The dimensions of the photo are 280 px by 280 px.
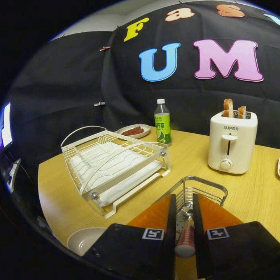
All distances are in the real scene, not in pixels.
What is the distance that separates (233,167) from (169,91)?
23.28 inches

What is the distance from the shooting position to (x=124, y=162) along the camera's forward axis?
426mm

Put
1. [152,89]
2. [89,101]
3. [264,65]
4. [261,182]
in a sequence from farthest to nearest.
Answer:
[89,101], [152,89], [264,65], [261,182]

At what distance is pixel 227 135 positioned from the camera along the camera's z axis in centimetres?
22.9

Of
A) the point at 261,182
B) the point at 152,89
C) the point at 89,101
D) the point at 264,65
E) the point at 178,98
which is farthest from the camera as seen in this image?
the point at 89,101

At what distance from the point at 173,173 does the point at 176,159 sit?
0.09 m

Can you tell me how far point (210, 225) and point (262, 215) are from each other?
0.19m

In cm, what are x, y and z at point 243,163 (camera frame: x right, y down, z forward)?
(24.1, 6.7, 22.5)

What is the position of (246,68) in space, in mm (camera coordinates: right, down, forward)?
(422, -392, 326)

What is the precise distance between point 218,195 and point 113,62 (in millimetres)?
1294

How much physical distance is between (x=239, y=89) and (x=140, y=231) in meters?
0.64

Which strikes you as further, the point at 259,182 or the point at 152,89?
the point at 152,89

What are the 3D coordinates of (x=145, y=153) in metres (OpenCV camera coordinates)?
(0.018, 0.055, 0.463)

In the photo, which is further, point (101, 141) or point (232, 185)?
point (101, 141)

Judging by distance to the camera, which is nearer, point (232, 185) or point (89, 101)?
point (232, 185)

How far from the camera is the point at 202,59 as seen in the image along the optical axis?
0.46 meters

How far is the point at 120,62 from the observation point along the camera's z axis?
90.0 cm

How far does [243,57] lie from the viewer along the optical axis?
12.29 inches

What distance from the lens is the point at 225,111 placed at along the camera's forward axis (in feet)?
0.93

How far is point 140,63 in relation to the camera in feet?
2.47

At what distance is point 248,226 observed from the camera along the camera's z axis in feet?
0.13

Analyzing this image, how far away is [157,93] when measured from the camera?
73.9cm

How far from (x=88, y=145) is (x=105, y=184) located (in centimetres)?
46.3
